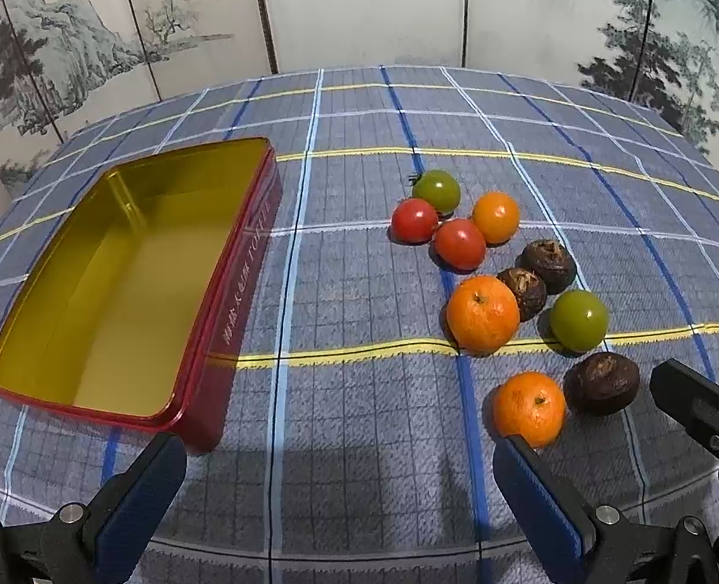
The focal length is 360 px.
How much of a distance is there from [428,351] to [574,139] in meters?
0.377

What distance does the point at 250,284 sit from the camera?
22.1cm

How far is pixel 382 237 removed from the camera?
25.7 centimetres

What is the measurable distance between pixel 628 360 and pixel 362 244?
0.188 m

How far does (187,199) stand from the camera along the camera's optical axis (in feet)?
0.984

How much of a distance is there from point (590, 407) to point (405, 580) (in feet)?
0.413

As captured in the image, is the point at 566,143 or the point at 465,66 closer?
the point at 566,143

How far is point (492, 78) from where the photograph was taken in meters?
0.516

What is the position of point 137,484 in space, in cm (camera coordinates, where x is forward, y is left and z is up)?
(6.7, 5.4, -4.6)

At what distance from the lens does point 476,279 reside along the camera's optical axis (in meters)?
0.189

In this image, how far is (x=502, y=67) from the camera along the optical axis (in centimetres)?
78.9

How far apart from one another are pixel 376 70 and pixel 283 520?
0.629 meters

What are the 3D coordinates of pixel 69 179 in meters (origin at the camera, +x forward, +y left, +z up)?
(0.397, 0.427, 0.184)

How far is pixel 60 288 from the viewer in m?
0.223

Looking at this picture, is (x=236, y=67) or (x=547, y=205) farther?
(x=236, y=67)

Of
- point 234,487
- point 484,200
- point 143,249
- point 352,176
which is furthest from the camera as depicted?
point 352,176

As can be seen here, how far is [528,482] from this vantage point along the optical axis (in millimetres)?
79
